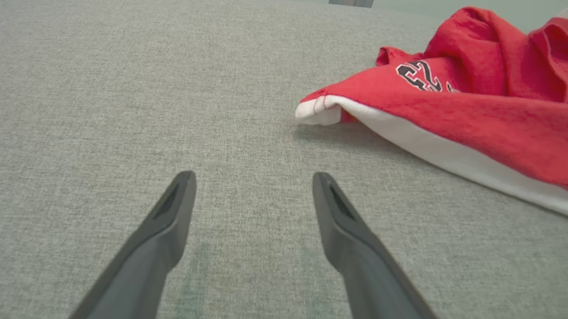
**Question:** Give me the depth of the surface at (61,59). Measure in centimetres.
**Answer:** 19.8cm

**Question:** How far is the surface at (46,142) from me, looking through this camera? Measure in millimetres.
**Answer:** 146mm

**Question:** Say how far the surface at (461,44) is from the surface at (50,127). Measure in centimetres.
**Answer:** 27.3cm

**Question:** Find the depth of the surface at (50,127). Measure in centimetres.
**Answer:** 15.3cm

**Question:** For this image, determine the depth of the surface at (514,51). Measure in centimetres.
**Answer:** 20.5cm

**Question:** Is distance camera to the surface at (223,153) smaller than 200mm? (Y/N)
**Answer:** Y

